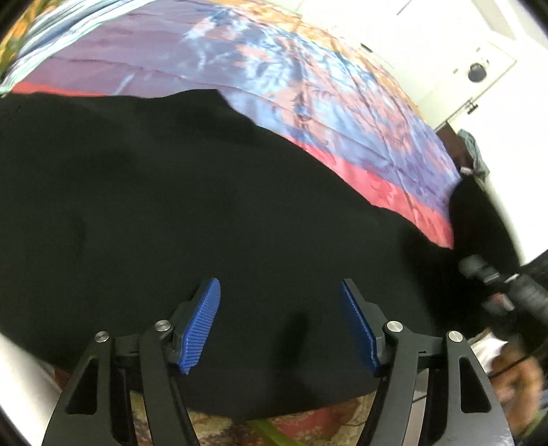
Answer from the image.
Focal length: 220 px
**At what distance from the camera does point (242, 221) appear (centimetres)? Just the number.**
15.6

**At what distance from the camera does point (350, 52) appear (centimetres)? Just the number.**
76.5

**At what distance from the camera does point (382, 171) appear (centimetres)? Just the number.**
31.5

**At what distance from the camera does point (296, 125) appear (centimetres)? Just the number.**
26.5

**At what distance from the camera does point (264, 131) appear (centimetres)? Just the number.**
19.8

**At what distance from the camera does point (262, 102) appear (centimetres)? Just the number.**
26.0

